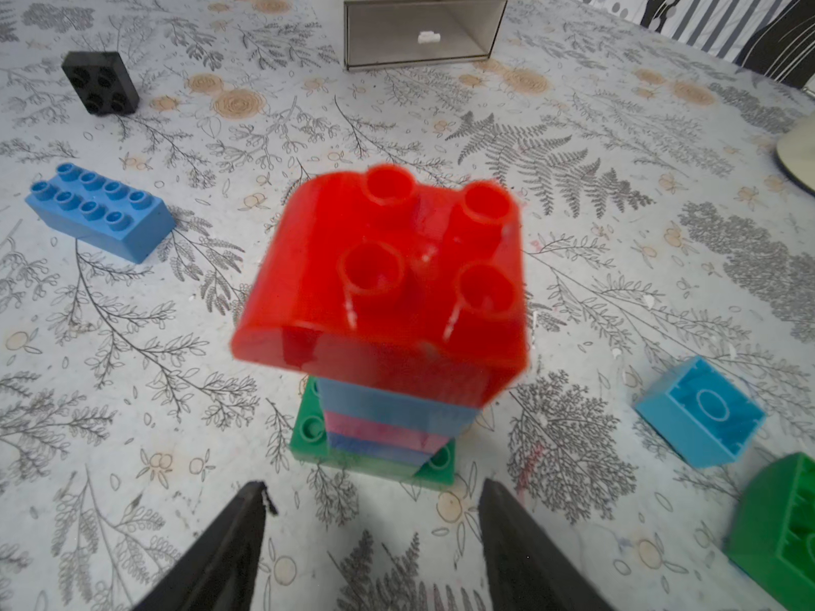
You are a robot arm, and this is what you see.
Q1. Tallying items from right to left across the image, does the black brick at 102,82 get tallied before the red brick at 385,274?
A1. no

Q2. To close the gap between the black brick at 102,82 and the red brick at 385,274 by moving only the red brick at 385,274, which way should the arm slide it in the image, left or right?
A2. left

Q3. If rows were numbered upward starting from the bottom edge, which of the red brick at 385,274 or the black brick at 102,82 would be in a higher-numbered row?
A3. the black brick

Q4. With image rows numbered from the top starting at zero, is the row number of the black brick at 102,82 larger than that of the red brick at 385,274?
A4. no

